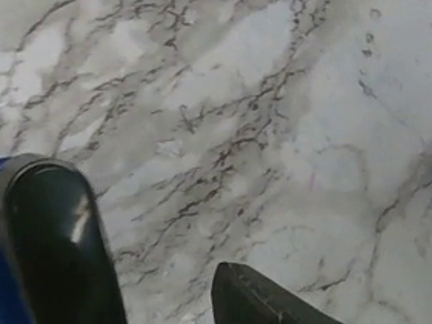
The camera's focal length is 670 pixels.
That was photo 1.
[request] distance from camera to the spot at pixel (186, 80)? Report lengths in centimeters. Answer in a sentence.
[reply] That's 27.5 centimetres.
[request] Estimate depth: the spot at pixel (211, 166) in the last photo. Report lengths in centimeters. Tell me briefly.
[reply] Maybe 27.5 centimetres.
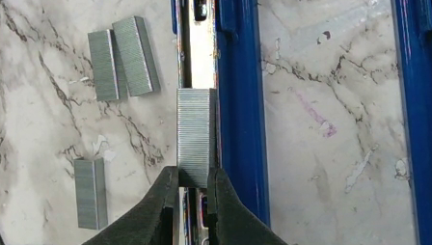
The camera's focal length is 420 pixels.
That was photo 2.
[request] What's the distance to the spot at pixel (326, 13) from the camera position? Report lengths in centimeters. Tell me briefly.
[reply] 16.8 centimetres.
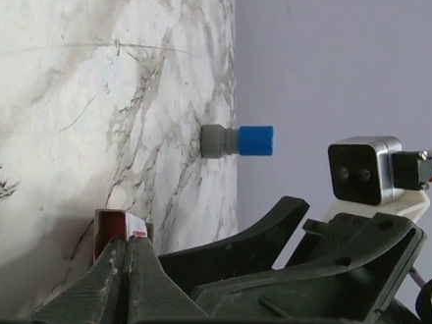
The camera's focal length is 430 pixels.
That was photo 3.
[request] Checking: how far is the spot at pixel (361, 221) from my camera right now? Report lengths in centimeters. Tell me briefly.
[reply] 26.5 centimetres or so.
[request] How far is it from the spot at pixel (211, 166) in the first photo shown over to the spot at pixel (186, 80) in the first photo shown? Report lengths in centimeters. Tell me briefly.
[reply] Estimated: 3.6 centimetres.
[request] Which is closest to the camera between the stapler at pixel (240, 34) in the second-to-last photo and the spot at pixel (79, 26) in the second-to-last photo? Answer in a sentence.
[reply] That's the stapler at pixel (240, 34) in the second-to-last photo.
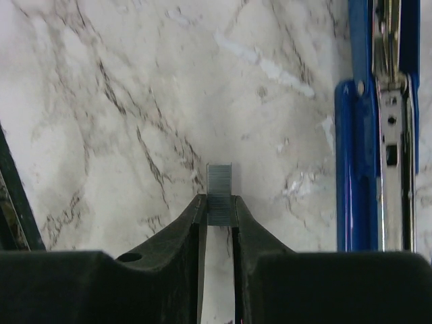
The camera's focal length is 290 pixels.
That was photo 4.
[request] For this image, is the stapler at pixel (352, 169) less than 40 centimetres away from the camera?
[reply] yes
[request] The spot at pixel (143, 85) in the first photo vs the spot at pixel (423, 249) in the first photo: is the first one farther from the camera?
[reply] no
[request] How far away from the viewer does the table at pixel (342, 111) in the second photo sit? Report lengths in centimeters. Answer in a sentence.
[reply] I'd estimate 17.1 centimetres.
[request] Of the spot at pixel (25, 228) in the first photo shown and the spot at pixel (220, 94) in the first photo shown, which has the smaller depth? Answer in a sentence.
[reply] The spot at pixel (25, 228) in the first photo shown is the nearer one.
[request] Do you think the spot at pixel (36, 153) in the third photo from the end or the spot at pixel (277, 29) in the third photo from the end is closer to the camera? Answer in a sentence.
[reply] It looks like the spot at pixel (277, 29) in the third photo from the end is nearer.
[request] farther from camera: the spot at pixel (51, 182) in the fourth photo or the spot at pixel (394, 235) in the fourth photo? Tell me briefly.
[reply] Farther: the spot at pixel (51, 182) in the fourth photo
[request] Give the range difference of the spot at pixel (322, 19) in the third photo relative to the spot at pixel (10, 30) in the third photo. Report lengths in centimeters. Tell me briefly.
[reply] Approximately 53.4 centimetres.
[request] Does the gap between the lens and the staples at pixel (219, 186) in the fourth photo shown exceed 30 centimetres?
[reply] no
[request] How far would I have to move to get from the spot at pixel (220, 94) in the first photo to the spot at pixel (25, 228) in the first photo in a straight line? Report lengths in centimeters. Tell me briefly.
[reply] 12.4 centimetres
